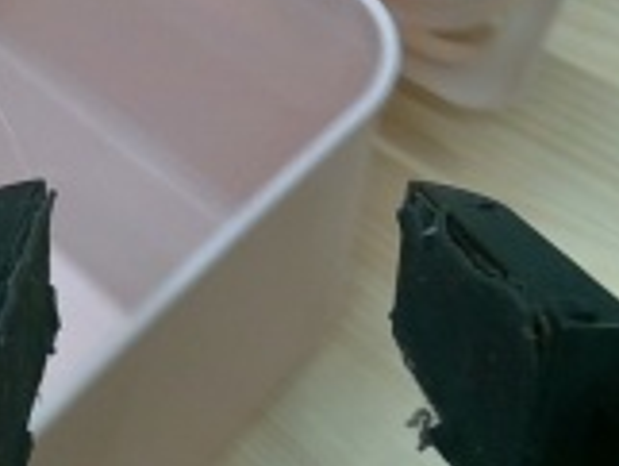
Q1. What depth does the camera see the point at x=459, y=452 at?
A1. about 4 inches

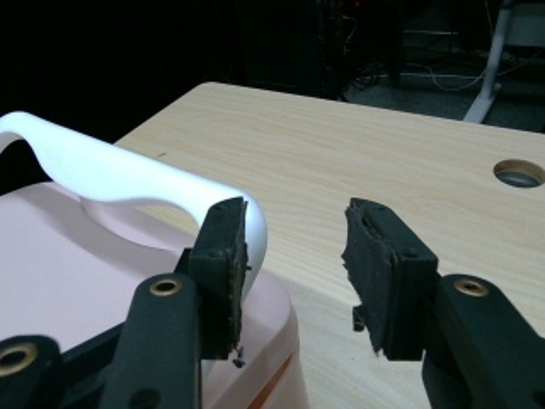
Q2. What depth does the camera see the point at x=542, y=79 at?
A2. about 64 inches

